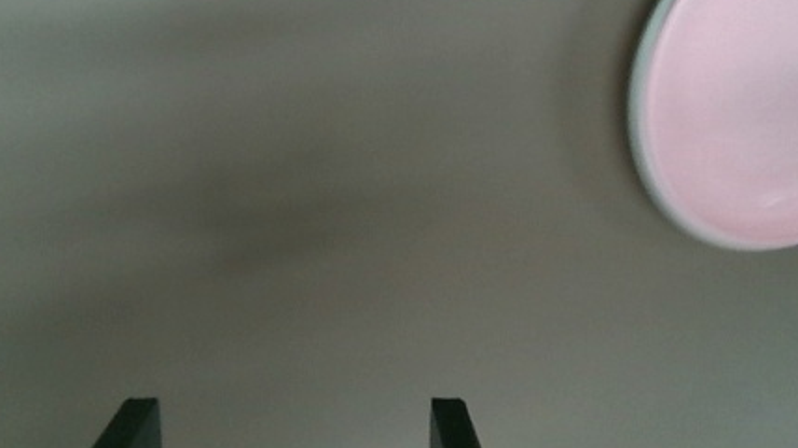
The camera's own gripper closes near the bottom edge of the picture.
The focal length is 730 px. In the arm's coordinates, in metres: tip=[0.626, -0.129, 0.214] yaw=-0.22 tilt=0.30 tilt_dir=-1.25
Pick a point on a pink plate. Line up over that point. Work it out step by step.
Pink plate: pixel (778, 109)
Spot straight below the gripper: (249, 141)
Error right in the picture: about 0.294 m
Error up in the picture: about -0.002 m
Picture right, in the arm's axes = (cos(yaw), sin(yaw)) = (cos(-0.22), sin(-0.22)) = (0.976, -0.218)
Picture up, in the arm's axes = (-sin(yaw), cos(yaw)) = (0.218, 0.976)
Move = error right * picture right + error up * picture up = 0.294 * (0.976, -0.218) + (-0.002) * (0.218, 0.976) = (0.287, -0.066) m
Target = tip + move = (0.626, -0.129) + (0.287, -0.066) = (0.913, -0.195) m
Length of the move = sqrt(0.287^2 + (-0.066)^2) = 0.294 m
Already lined up (within 0.02 m)? 0.294 >= 0.02, so no
